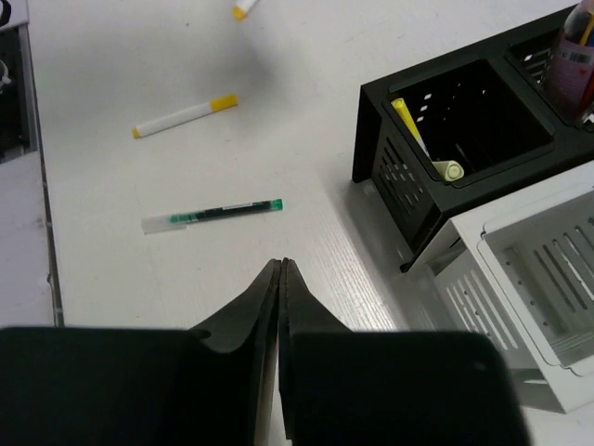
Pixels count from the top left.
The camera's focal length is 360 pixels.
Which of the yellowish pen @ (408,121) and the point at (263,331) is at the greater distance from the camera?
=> the yellowish pen @ (408,121)
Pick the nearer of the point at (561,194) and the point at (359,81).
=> the point at (561,194)
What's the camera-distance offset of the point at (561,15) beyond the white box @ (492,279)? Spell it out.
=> seven centimetres
